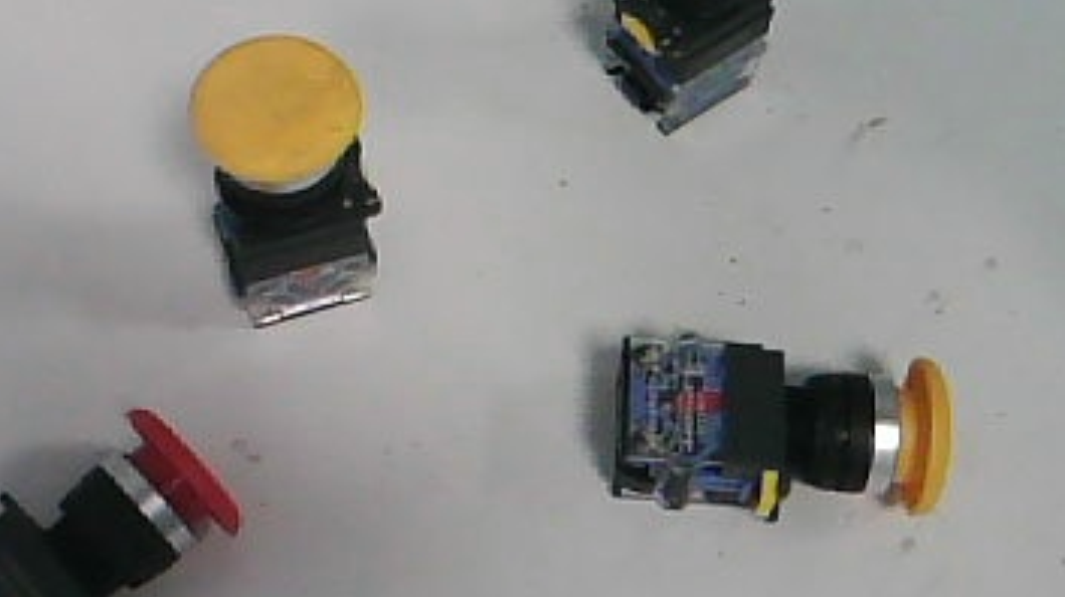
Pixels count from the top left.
Input: If someone slid the yellow button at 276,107 over to the yellow-orange cap at 927,450, would it travel up or down in the frame?
Output: down
Input: which way does the yellow-orange cap at 927,450 need to move to get to the yellow button? left or right?
Output: left
Input: Would the gripper, opening to 2 cm, be too small for the yellow button?
Output: yes
